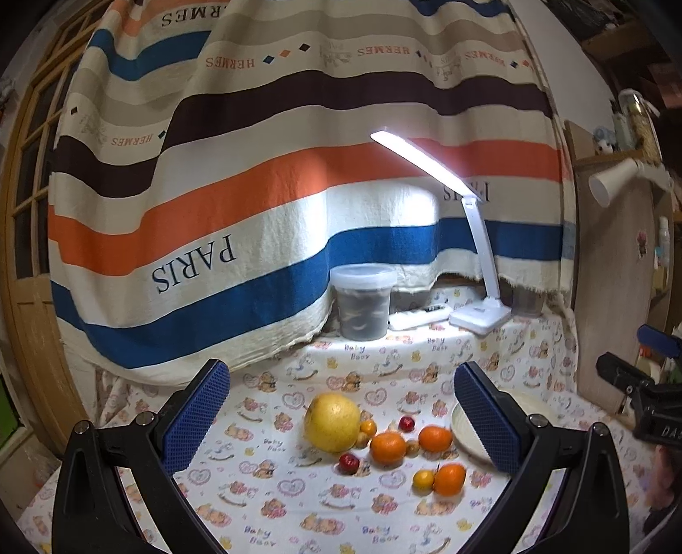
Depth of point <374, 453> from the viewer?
0.301 meters
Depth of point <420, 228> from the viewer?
0.405 meters
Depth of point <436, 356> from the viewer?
0.401 meters
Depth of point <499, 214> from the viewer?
0.384 meters
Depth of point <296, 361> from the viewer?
0.379 meters
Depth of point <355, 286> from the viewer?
0.376 meters
